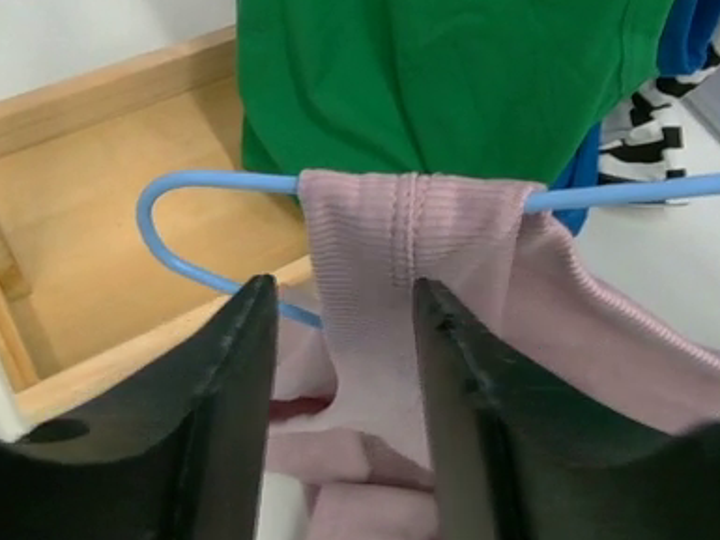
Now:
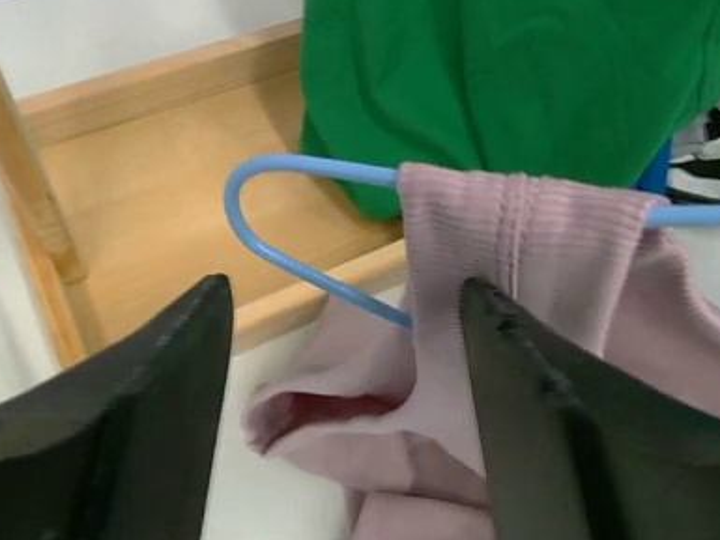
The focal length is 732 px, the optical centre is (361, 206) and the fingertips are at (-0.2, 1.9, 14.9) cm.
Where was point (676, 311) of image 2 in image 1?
[572, 291]
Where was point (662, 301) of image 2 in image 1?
[561, 283]
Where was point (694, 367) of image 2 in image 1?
[598, 343]
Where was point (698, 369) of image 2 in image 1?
[602, 345]
